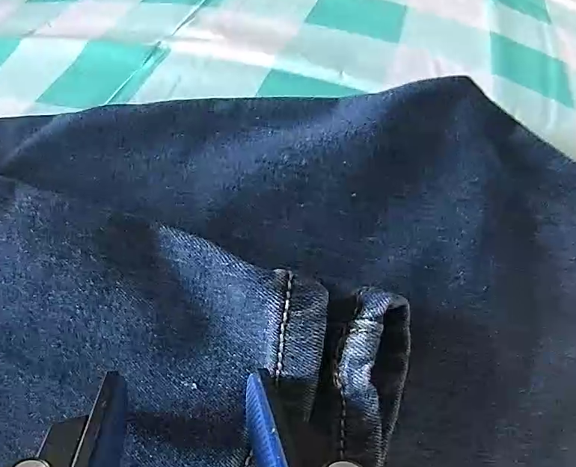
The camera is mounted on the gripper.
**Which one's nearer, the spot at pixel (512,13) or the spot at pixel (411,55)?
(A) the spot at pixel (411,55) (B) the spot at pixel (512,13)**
(A)

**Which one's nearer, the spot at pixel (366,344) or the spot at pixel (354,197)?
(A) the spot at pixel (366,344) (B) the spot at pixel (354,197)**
(A)

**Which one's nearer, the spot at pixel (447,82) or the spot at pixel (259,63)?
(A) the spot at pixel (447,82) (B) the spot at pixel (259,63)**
(A)

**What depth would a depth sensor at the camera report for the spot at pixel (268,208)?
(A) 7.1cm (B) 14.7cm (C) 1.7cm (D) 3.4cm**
(B)

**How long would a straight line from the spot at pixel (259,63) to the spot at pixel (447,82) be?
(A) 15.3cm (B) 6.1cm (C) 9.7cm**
(C)

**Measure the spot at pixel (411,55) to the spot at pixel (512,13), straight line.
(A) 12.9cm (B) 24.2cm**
(A)

